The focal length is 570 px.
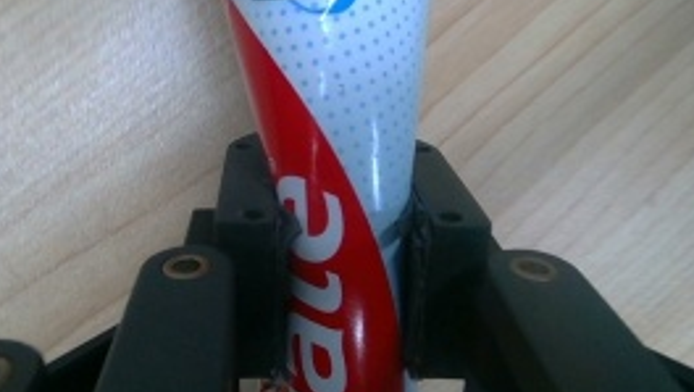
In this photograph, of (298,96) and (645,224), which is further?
(645,224)

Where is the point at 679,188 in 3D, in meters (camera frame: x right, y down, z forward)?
(0.084, -0.002, 0.153)

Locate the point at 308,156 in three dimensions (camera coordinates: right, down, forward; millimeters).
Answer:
(-6, -6, 81)

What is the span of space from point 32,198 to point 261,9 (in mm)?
69

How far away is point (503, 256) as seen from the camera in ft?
0.268

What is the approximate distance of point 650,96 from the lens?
149 mm

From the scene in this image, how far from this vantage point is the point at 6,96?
0.110 m

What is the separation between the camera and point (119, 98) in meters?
0.116

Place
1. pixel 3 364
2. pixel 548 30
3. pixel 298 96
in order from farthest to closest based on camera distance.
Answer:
1. pixel 548 30
2. pixel 298 96
3. pixel 3 364

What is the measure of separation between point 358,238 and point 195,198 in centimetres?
5.1

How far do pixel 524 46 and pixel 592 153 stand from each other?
32 millimetres

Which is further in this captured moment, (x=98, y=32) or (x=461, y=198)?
(x=98, y=32)

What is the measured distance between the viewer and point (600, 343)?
6.5 cm

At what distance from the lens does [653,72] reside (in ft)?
0.490

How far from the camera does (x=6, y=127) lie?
110mm

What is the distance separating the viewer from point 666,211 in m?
0.152

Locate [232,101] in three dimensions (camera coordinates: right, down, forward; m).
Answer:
(-0.025, -0.021, 0.122)

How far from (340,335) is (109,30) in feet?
0.261

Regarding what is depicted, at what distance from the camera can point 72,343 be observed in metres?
0.115

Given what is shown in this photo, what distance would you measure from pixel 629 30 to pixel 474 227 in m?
0.095

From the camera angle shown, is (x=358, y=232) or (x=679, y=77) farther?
(x=679, y=77)

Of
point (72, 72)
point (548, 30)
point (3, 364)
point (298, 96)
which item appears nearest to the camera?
point (3, 364)
